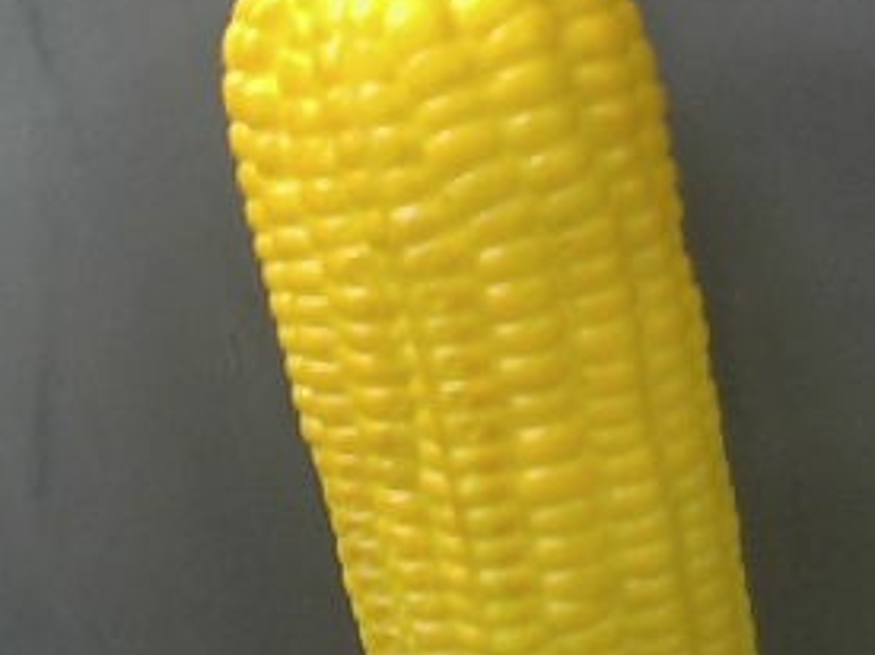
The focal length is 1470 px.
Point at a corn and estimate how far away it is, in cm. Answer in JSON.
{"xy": [440, 84], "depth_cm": 15.9}
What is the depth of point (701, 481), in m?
0.173
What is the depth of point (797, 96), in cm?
19.6
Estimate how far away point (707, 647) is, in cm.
17.7
